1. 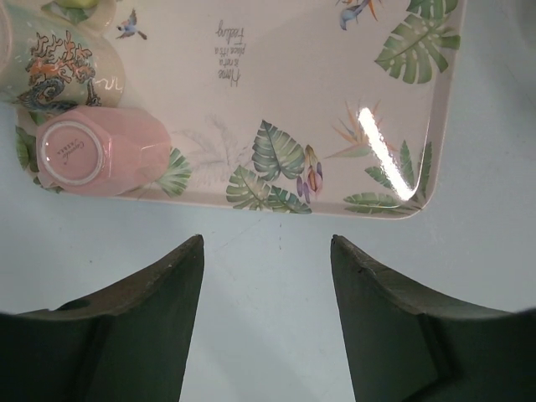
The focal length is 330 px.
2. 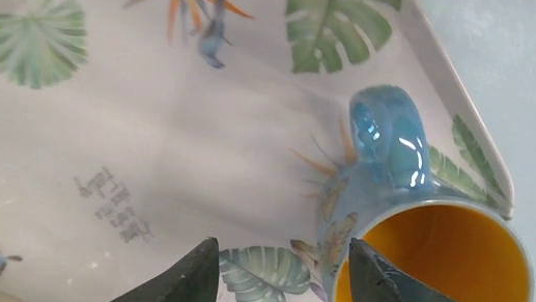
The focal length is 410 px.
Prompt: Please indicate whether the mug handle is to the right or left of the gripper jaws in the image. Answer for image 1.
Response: left

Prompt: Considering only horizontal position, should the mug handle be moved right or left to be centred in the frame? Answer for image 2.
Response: left

